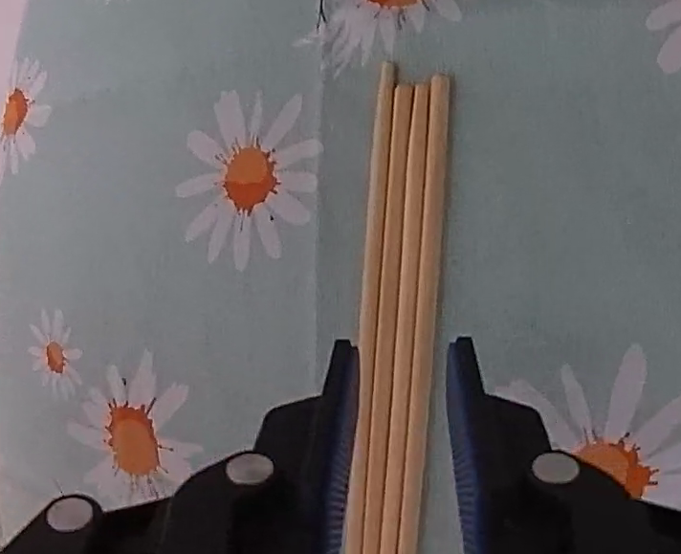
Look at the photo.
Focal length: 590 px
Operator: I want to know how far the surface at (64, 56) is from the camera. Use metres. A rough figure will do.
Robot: 0.22 m
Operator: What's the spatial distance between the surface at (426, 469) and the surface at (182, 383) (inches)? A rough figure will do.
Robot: 3 in
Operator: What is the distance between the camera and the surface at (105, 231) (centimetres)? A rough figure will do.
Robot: 21 cm
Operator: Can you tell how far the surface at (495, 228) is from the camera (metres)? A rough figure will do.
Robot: 0.14 m
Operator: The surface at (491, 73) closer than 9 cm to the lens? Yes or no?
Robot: No
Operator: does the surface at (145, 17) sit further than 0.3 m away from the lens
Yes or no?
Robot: No
